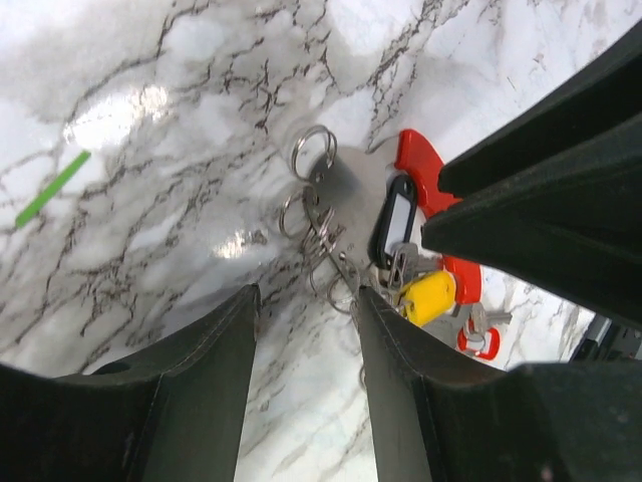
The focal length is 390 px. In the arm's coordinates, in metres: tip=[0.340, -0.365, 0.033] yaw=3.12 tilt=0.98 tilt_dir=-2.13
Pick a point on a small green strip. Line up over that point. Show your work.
Small green strip: pixel (36, 205)
Going straight down, the gripper lands at: (284, 288)
Gap right in the picture ≈ -0.082 m
Gap up in the picture ≈ 0.033 m
Picture right, in the arm's axes = (cos(yaw), sin(yaw)) = (cos(3.12), sin(3.12)) = (-1.000, 0.022)
Picture up, in the arm's axes = (-sin(yaw), cos(yaw)) = (-0.022, -1.000)
Move = gap right × picture right + gap up × picture up = -0.082 × (-1.000, 0.022) + 0.033 × (-0.022, -1.000) = (0.081, -0.035) m
New position = tip + move = (0.340, -0.365) + (0.081, -0.035) = (0.421, -0.400) m
Distance to move = √(0.081² + (-0.035)²) = 0.088 m
Lined up before moving (within 0.02 m)? 0.088 ≥ 0.02, so no
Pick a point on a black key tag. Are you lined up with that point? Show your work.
Black key tag: pixel (393, 230)
Going straight down, the gripper lands at: (284, 288)
Gap right in the picture ≈ 0.059 m
Gap up in the picture ≈ 0.022 m
Picture right, in the arm's axes = (cos(yaw), sin(yaw)) = (cos(3.12), sin(3.12)) = (-1.000, 0.022)
Picture up, in the arm's axes = (-sin(yaw), cos(yaw)) = (-0.022, -1.000)
Move = gap right × picture right + gap up × picture up = 0.059 × (-1.000, 0.022) + 0.022 × (-0.022, -1.000) = (-0.059, -0.021) m
New position = tip + move = (0.340, -0.365) + (-0.059, -0.021) = (0.281, -0.386) m
Distance to move = √((-0.059)² + (-0.021)²) = 0.063 m
Lined up (within 0.02 m)? 0.063 ≥ 0.02, so no
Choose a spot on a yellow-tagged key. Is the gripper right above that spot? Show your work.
Yellow-tagged key: pixel (426, 298)
Going straight down, the gripper lands at: (284, 288)
Gap right in the picture ≈ 0.082 m
Gap up in the picture ≈ -0.014 m
Picture right, in the arm's axes = (cos(yaw), sin(yaw)) = (cos(3.12), sin(3.12)) = (-1.000, 0.022)
Picture up, in the arm's axes = (-sin(yaw), cos(yaw)) = (-0.022, -1.000)
Move = gap right × picture right + gap up × picture up = 0.082 × (-1.000, 0.022) + (-0.014) × (-0.022, -1.000) = (-0.082, 0.016) m
New position = tip + move = (0.340, -0.365) + (-0.082, 0.016) = (0.258, -0.349) m
Distance to move = √((-0.082)² + 0.016²) = 0.084 m
Lined up (within 0.02 m)? 0.084 ≥ 0.02, so no
